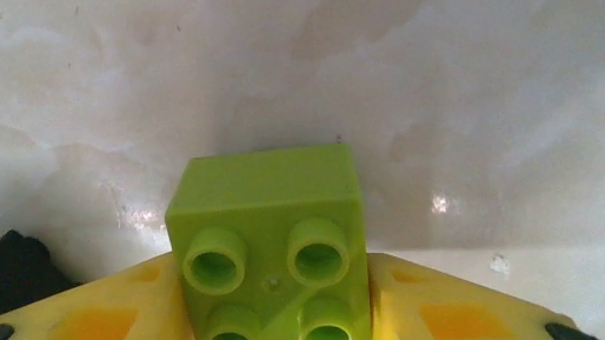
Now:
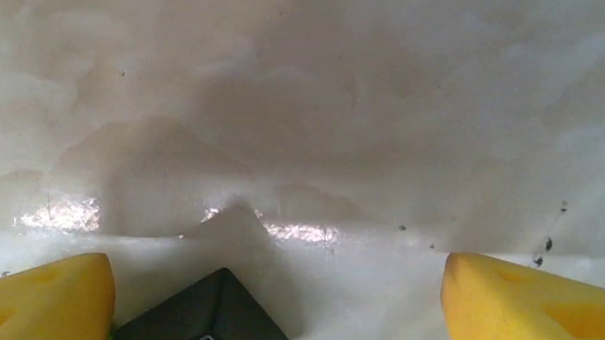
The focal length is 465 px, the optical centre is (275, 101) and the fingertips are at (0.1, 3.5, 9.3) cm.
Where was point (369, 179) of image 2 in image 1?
[139, 131]
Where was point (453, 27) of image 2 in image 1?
out of view
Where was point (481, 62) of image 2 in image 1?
out of view
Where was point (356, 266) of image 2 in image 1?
[151, 231]
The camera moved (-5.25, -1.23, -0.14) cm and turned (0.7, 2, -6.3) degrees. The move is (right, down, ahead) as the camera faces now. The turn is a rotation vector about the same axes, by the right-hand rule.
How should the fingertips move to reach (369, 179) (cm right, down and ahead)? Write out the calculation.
Match in image 1: (139, 131)
Lens distortion: small
Corrected for the turn = (139, 131) rotated by (-0.7, -2, 6.3) degrees = (118, 121)
Parallax in x = 118 - 369 = -251 px
Pixels from centre = 118 - 275 = -157 px
Depth = (focal length · move right - pixels from centre · move ahead) / parallax = (465 · (-5.25) - (-157) · (-0.14)) / (-251) = (-2441.25 - 21.98) / (-251) = -2463.23 / (-251) = 9.8 cm
Right of the camera = (x - centre x) · depth / focal length = (369 - 275) · 9.8 / 465 = 2.0 cm
Down from the camera = (y - centre y) · depth / focal length = (179 - 101) · 9.8 / 465 = 1.6 cm
Offset = (right, down, depth) - fingertips = (2.0, 1.6, 9.8) - (0.1, 3.5, 9.3) = (1.9, -1.9, 0.5) cm
Between the fingers? maybe
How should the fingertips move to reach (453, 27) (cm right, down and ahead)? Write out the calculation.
Match in image 1: out of view, so can't triangulate
Depth ≈ 8.8 cm
Right of the camera = (x - centre x) · depth / focal length = (453 - 275) · 8.8 / 465 = 3.4 cm
Down from the camera = (y - centre y) · depth / focal length = (27 - 101) · 8.8 / 465 = -1.4 cm
Offset = (right, down, depth) - fingertips = (3.4, -1.4, 8.8) - (0.1, 3.5, 9.3) = (3.3, -4.9, -0.5) cm
Between the fingers? no
